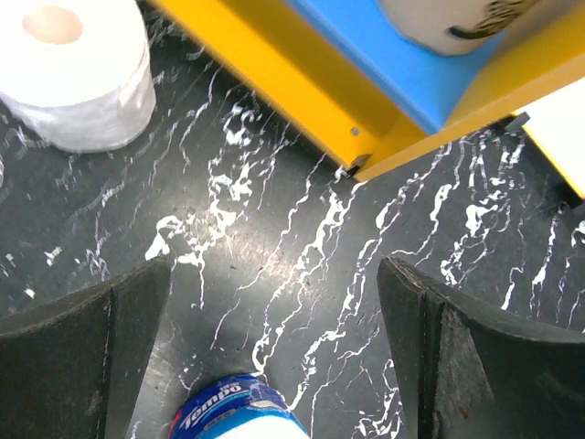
The left/right gap between the gripper fingers and the white roll measures 13cm left.
For the fingertips to be even with the white roll, the arm must advance 14cm.
